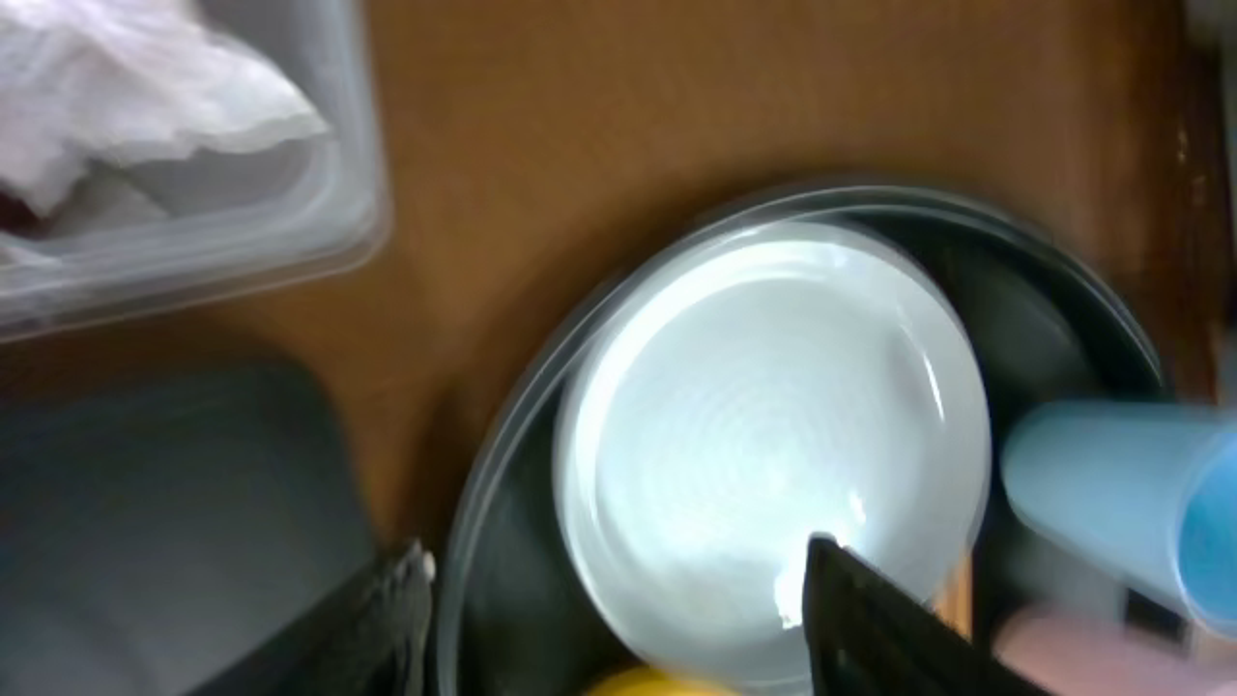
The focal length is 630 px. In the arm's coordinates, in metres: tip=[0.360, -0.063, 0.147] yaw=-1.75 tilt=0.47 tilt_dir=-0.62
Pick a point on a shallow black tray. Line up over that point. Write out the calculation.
Shallow black tray: at (526, 640)
Where the gripper would land: (536, 425)
Error right in the image ≈ -0.002 m
Error up in the image ≈ -0.090 m
Image right, in the arm's axes = (cos(yaw), sin(yaw)) = (cos(-1.75), sin(-1.75)) = (-0.178, -0.984)
Image up, in the arm's axes = (-sin(yaw), cos(yaw)) = (0.984, -0.178)
Move = error right · image right + error up · image up = -0.002 · (-0.178, -0.984) + (-0.090) · (0.984, -0.178) = (-0.088, 0.018) m
Target = tip + move = (0.360, -0.063) + (-0.088, 0.018) = (0.272, -0.045) m
Length of the move = √((-0.088)² + 0.018²) = 0.090 m
Lined up to begin with (within 0.02 m)? 0.090 ≥ 0.02, so no
